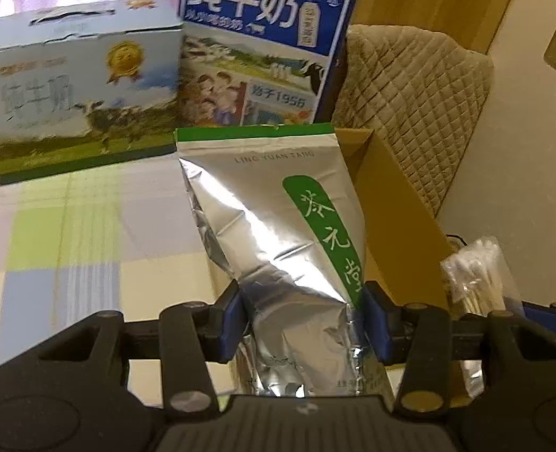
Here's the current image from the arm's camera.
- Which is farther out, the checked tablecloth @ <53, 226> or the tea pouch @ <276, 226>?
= checked tablecloth
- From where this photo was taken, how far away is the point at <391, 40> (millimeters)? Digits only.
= 609
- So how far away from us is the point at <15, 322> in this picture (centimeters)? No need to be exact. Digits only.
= 35
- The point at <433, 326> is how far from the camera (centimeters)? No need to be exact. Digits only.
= 9
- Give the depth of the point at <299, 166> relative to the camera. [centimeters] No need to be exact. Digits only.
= 15
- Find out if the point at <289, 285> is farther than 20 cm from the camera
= Nope
